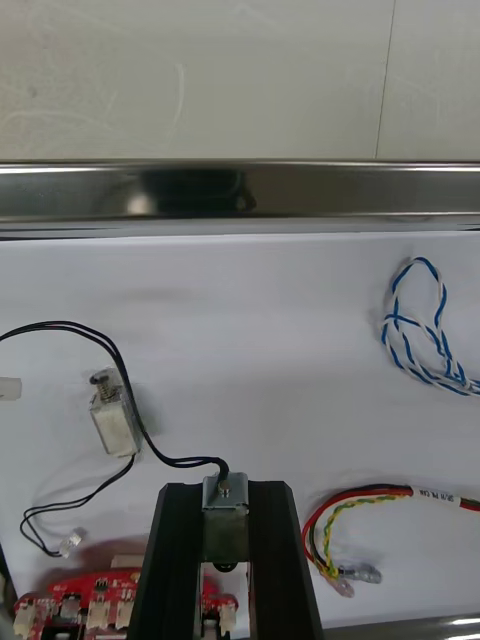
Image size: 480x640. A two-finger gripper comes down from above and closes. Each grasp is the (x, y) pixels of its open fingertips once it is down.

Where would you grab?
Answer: [[67, 425], [167, 396]]

